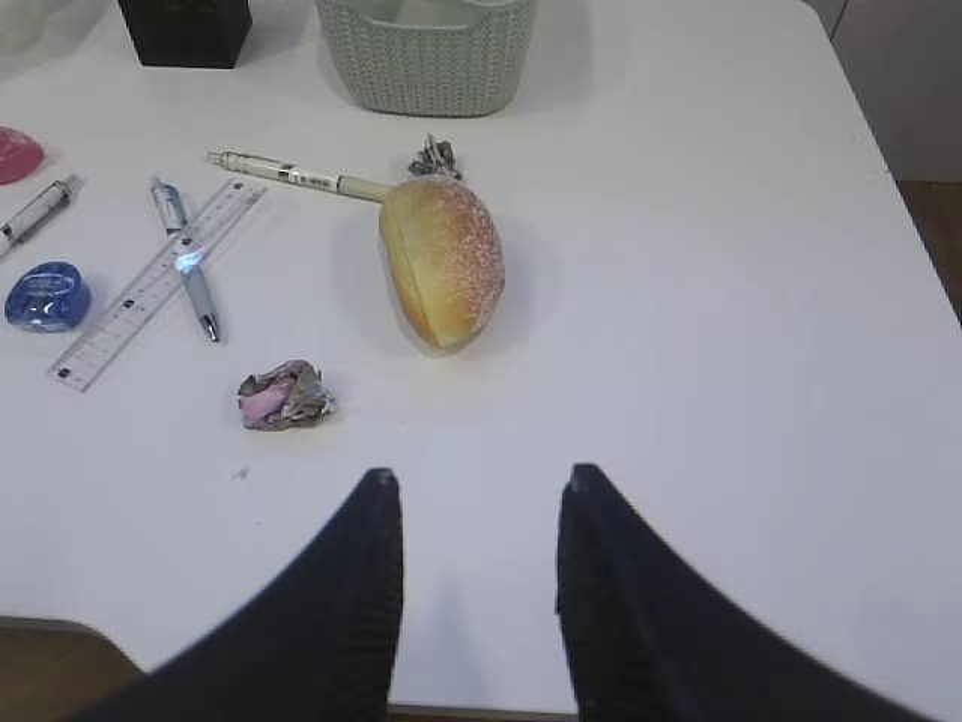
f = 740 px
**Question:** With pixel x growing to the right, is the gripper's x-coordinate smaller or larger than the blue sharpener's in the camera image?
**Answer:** Larger

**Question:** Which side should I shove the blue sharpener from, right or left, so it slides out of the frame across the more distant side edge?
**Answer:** Left

